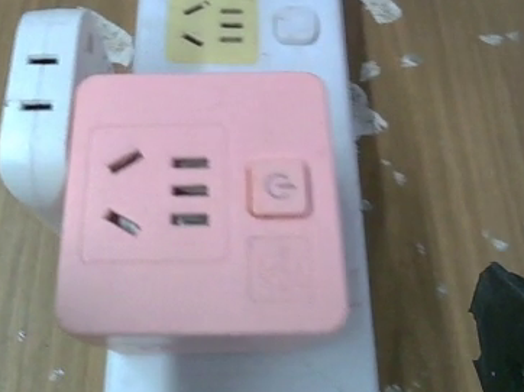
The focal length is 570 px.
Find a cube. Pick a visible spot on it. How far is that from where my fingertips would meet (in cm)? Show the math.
Where the fingertips would meet: at (212, 309), depth ≈ 9.6 cm
Cube: at (201, 207), depth ≈ 12.0 cm
Ahead = object depth − fingertip depth = 12.0 − 9.6 = 2.4 cm
Right of the fingertips ≈ -0.2 cm
Down from the fingertips ≈ -1.3 cm
Straight-line distance = √(ahead² + right² + down²) = √(2.4² + (-0.2)² + (-1.3)²) = 2.7 cm
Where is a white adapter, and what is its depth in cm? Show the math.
Location: (41, 99)
Opposite edges: (35, 213), (72, 8)
Size in pixels = √((72 − 35)² + (213 − 8)²) = 208 px
Real size ≈ 5.3 cm
Distance = focal length × real size ÷ size in pixels = 570 × 5.3 ÷ 208 = 14.5 cm
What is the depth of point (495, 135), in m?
0.226
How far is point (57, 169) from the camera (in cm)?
12.9
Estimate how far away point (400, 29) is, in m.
0.248
